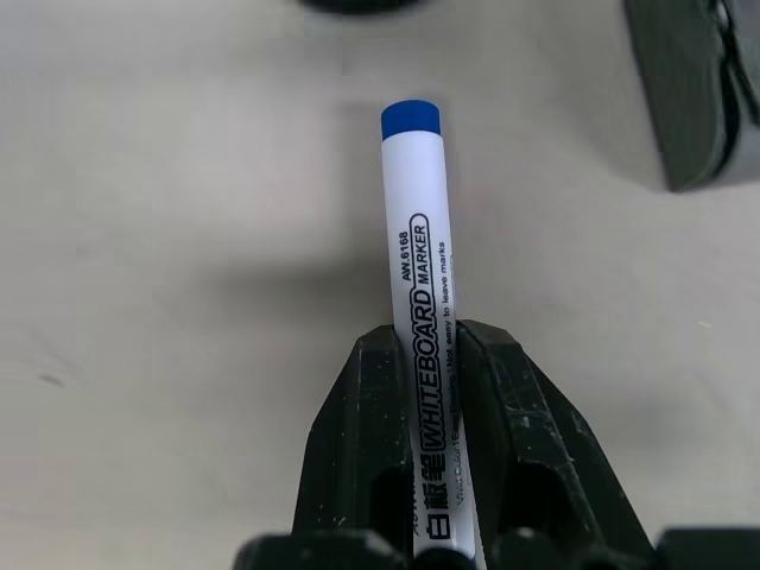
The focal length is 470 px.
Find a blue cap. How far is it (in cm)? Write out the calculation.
Position in the image: (411, 118)
Edges: (381, 121), (439, 116)
Apparent size = sqrt((439 - 381)^2 + (121 - 116)^2) = 58 px
Physical size: about 1.2 cm
Distance = focal length * physical size / apparent size = 470 * 1.2 / 58 = 9.7 cm
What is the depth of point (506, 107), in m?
0.11
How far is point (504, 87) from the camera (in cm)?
11.3
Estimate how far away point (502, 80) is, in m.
0.11
